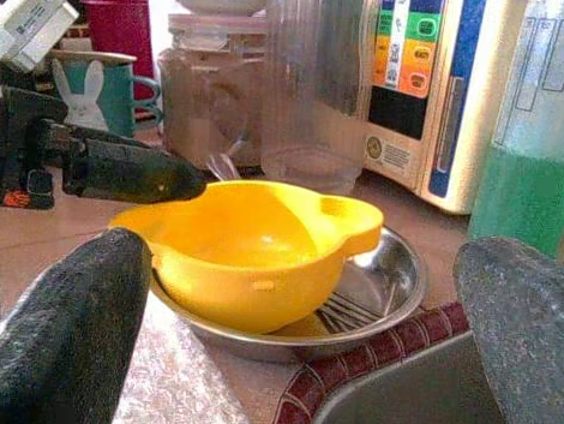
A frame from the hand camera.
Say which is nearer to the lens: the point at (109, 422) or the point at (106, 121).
the point at (109, 422)
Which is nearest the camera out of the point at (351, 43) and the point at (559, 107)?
the point at (559, 107)
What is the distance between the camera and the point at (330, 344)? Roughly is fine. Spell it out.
twenty-two centimetres
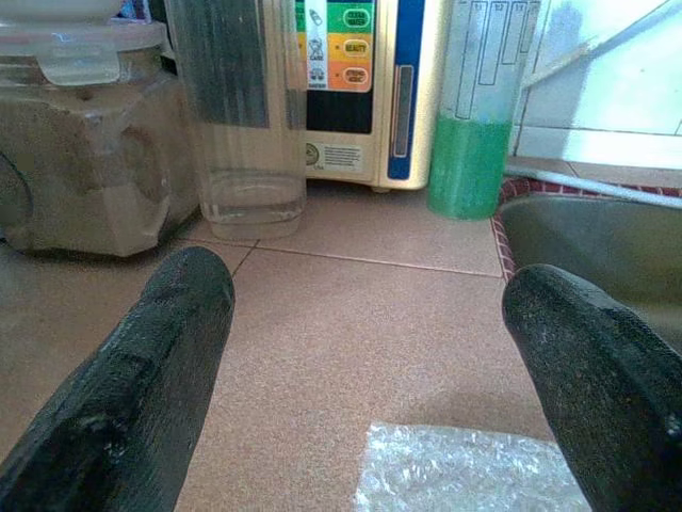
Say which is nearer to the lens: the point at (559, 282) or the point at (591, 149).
the point at (559, 282)
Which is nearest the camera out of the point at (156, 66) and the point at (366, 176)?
the point at (156, 66)
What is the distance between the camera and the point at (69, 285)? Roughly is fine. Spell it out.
twenty-eight centimetres
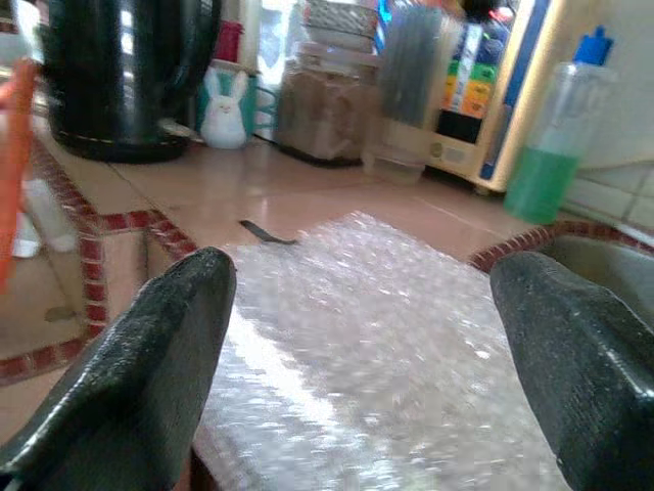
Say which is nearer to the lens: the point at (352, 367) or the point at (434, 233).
the point at (352, 367)
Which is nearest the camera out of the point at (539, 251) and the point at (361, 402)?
the point at (361, 402)
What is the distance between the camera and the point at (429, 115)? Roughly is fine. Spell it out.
fifty-three centimetres
